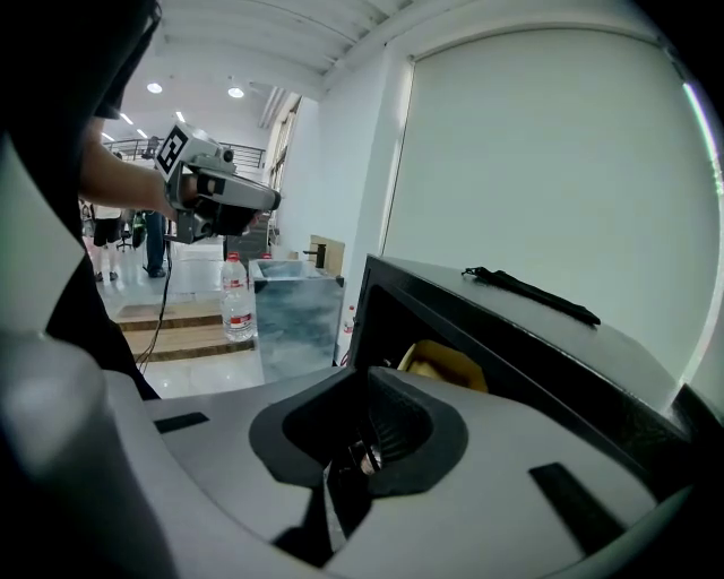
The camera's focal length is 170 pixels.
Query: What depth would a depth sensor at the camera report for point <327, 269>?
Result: Its depth is about 48.1 in.
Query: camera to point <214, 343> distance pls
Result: Roughly 46.0 in from the viewpoint.
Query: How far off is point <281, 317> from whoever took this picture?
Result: That's 35.6 in.
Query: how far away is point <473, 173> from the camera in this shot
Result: Depth: 27.0 in.
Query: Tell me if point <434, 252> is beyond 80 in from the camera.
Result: nope
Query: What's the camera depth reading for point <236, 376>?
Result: Point <236, 376> sits about 41.8 in away.
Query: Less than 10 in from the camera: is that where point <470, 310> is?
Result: yep
